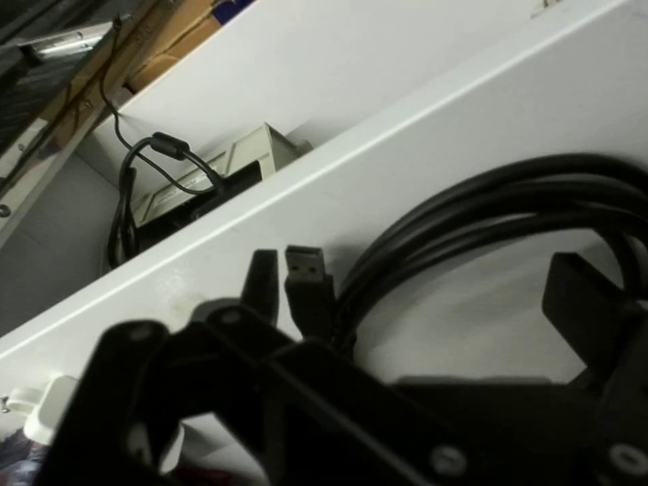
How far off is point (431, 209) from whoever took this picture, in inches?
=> Approximately 6.1 in.
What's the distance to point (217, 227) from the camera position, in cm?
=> Approximately 17.1 cm.
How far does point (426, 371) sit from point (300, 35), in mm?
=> Approximately 322 mm.
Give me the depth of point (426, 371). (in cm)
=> Approximately 21.8 cm.
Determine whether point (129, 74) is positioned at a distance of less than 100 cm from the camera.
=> Yes.
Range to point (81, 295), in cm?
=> Approximately 20.6 cm.
